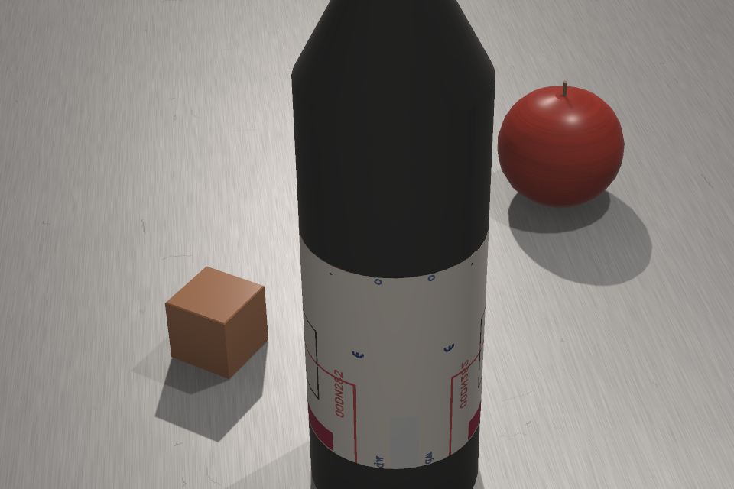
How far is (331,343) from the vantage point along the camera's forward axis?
64.4 centimetres

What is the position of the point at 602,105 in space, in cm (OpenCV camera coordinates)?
(15.2, -9.0, 90.2)

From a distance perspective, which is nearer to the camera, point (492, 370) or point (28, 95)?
point (492, 370)

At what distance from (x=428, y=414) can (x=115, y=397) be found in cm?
21.0

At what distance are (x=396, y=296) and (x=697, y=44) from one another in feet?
1.961

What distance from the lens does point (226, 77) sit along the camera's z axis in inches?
42.82

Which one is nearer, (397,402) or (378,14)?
(378,14)

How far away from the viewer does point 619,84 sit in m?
1.070

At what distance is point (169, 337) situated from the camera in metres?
0.799

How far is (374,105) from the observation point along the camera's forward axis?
56.4cm

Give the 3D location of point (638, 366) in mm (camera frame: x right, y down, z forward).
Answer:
(155, 70, 796)

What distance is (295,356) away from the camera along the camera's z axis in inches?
31.80

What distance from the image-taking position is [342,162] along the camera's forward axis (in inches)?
22.88

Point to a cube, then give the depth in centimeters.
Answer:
(217, 322), 77.0 centimeters

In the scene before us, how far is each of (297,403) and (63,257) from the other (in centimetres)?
21.0

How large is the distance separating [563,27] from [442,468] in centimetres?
56.4

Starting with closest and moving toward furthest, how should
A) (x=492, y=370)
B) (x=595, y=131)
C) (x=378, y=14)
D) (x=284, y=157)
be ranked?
(x=378, y=14) < (x=492, y=370) < (x=595, y=131) < (x=284, y=157)

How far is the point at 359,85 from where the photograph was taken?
564 mm
